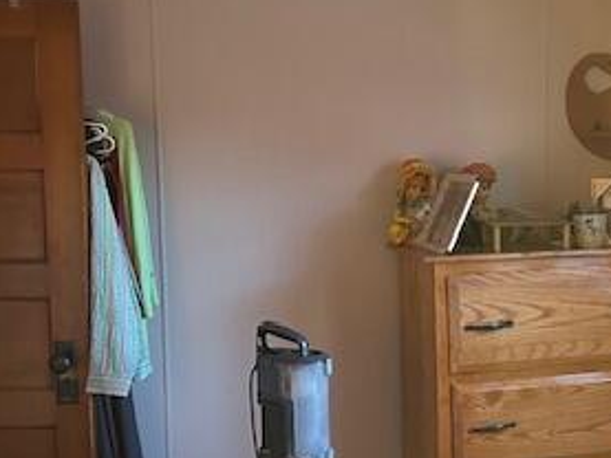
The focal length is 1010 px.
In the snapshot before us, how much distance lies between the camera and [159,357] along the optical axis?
10.2ft

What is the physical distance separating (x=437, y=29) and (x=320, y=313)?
3.14 feet

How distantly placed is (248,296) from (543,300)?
93cm

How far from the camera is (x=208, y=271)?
3.11 metres

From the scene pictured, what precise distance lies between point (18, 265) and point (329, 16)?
115 centimetres

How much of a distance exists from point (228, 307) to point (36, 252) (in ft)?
1.95

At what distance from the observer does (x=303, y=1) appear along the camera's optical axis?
309cm

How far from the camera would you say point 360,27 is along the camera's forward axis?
310 cm

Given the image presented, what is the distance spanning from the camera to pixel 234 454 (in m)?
3.16

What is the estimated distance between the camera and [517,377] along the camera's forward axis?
270 centimetres

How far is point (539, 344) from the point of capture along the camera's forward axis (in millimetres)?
2687

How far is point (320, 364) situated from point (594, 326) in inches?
31.7

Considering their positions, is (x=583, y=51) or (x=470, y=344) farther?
(x=583, y=51)

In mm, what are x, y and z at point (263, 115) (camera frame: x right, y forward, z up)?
(-121, 3094, 342)

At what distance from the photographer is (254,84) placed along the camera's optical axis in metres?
3.09

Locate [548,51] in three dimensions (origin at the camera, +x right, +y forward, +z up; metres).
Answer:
(0.77, 3.16, 0.57)

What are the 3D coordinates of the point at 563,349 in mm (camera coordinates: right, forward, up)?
(704, 2693, -330)

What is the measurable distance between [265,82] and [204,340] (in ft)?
2.63

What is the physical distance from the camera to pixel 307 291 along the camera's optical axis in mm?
3139
